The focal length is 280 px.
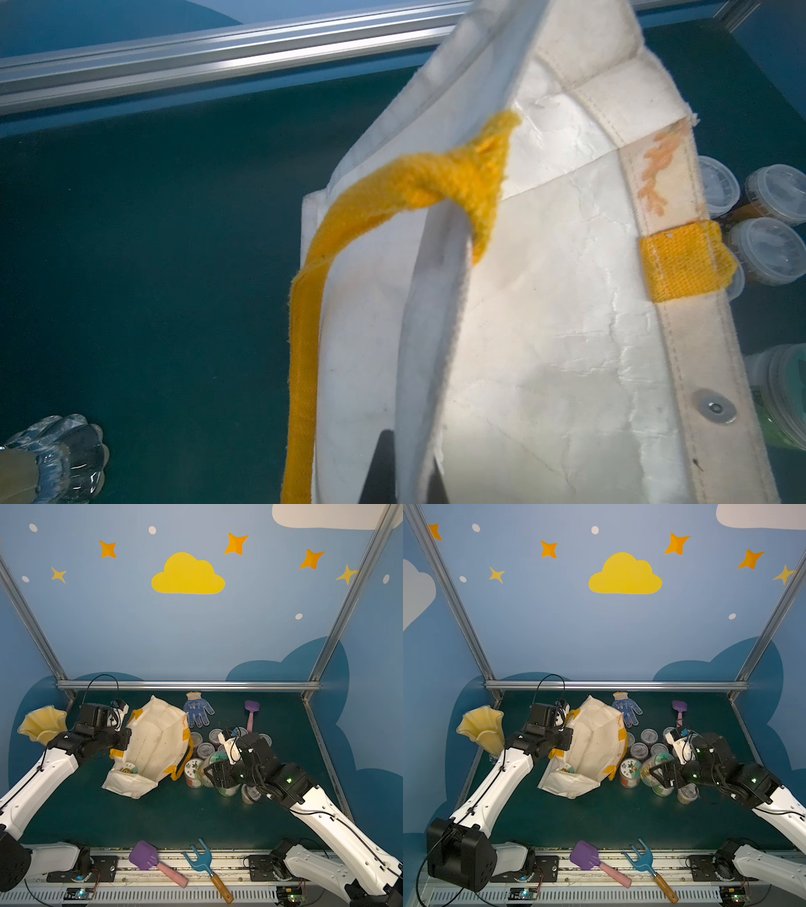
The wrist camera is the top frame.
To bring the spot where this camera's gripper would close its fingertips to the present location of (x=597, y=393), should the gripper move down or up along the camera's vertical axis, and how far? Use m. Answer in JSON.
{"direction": "down", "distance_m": 0.039}

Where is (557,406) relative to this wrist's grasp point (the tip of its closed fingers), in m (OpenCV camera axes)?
(0.123, 0.049, 0.122)

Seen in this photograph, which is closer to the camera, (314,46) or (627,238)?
(627,238)

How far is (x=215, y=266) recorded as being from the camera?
0.31 m

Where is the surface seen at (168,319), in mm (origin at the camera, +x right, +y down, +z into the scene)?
(-234, 49, 287)

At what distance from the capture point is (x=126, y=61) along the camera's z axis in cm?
28.3

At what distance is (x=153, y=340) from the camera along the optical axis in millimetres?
280

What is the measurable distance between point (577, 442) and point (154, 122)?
547 mm

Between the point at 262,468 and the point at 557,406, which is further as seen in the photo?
the point at 262,468

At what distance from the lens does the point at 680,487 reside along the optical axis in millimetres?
196

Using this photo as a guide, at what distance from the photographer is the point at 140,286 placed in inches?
11.60

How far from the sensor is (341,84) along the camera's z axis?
0.39 metres

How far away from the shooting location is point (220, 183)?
33.6cm

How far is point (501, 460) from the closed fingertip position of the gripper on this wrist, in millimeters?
167

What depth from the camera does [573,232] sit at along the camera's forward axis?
209 millimetres

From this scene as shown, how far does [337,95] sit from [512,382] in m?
0.39

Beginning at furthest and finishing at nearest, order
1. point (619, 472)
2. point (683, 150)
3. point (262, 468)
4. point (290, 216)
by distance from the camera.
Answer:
point (290, 216), point (262, 468), point (619, 472), point (683, 150)

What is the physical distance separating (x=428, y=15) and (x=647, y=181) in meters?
0.32

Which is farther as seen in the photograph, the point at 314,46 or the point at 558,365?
the point at 314,46

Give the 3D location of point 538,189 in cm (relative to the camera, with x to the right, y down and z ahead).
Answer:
(10.1, -5.2, 20.3)

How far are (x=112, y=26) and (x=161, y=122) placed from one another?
0.09 m

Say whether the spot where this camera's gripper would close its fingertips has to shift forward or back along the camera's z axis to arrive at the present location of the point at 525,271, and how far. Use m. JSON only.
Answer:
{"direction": "forward", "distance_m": 0.127}

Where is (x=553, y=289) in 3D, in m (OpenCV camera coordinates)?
(0.123, 0.017, 0.222)

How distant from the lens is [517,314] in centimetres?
22.8

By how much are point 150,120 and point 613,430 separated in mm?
572

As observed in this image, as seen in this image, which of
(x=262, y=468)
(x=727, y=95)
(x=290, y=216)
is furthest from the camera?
(x=727, y=95)

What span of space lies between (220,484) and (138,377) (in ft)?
0.41
